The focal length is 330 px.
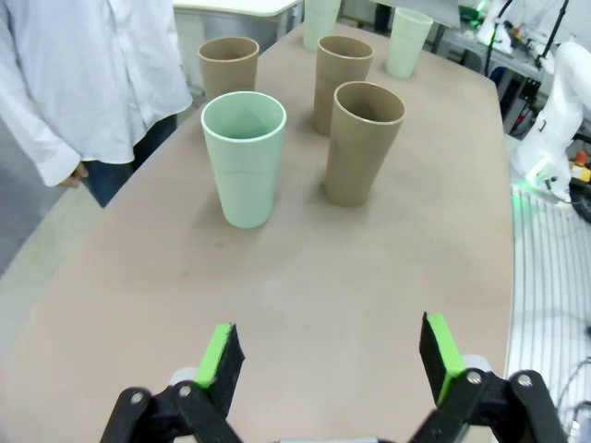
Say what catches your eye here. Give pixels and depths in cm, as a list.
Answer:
- mint cup [245,157]: 32.6 cm

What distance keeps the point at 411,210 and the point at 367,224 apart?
80 millimetres

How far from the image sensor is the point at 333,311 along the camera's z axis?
0.387 meters

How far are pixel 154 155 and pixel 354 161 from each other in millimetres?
324

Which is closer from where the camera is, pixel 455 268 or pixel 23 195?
pixel 455 268

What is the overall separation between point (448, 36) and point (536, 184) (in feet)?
3.987

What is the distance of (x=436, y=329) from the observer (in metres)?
0.114

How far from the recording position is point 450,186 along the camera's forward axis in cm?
52.9

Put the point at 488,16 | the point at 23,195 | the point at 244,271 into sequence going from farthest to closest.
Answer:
1. the point at 23,195
2. the point at 488,16
3. the point at 244,271

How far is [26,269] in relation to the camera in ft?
4.205

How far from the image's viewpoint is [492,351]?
36.6cm

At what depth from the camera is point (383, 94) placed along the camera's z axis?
39.7 cm

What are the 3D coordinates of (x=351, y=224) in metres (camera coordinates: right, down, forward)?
(0.077, -0.003, 0.463)

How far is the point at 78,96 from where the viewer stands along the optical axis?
512 mm

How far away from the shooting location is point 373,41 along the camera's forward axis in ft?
2.785

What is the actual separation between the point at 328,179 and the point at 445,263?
0.205 metres

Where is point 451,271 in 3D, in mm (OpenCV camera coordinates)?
(217, 63, 433)
